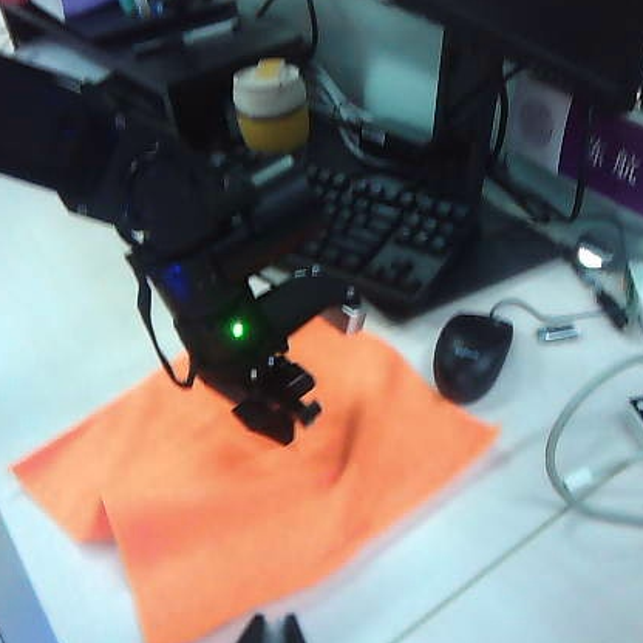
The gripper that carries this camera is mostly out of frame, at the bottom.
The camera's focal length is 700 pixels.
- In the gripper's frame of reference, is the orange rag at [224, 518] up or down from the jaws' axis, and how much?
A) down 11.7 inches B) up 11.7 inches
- A
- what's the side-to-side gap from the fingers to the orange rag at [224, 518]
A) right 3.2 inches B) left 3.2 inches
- B
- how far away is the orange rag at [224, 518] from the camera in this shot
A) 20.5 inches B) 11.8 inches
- A
